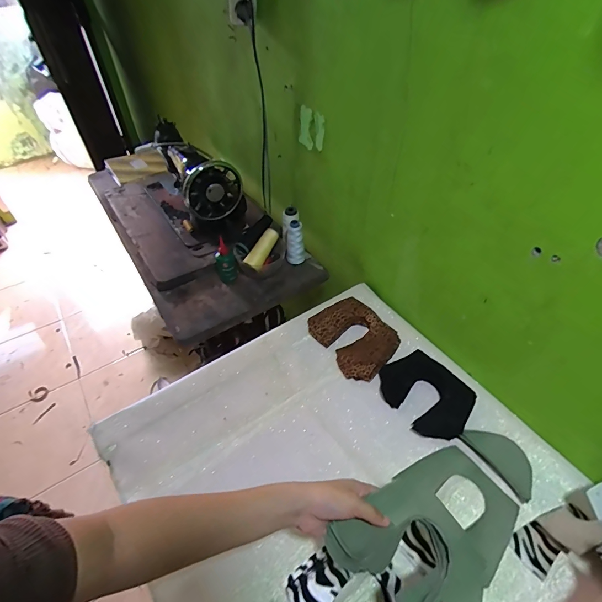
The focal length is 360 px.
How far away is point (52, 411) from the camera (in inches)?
54.65

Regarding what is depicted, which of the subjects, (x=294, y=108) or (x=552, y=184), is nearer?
(x=552, y=184)

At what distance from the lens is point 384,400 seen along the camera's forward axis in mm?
642

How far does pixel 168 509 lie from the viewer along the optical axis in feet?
1.17

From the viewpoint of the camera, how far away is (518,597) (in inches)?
17.75

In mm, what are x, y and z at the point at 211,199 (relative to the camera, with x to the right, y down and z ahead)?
(-206, -234, 826)

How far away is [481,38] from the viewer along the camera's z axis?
0.42m

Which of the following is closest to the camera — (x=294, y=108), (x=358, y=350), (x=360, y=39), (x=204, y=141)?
(x=360, y=39)

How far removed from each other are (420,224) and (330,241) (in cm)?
31.8

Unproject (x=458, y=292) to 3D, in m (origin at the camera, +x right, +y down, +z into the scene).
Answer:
(0.275, -0.015, 0.619)

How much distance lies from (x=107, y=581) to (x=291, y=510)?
0.18m

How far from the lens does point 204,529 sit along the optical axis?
0.36 m

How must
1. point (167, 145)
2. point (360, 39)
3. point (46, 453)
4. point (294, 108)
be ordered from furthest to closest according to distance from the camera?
point (46, 453), point (167, 145), point (294, 108), point (360, 39)

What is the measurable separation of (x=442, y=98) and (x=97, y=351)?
5.462 ft

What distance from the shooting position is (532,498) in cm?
52.4

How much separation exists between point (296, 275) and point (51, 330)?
4.539 feet

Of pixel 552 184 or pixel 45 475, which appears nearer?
pixel 552 184

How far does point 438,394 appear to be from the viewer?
0.63 m

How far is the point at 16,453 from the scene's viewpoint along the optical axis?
129.6cm

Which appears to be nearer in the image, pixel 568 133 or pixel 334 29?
pixel 568 133

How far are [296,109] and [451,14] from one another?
1.323ft

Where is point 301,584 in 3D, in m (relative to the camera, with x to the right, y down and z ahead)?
(0.000, 0.361, 0.456)

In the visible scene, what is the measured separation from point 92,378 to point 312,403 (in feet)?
4.03
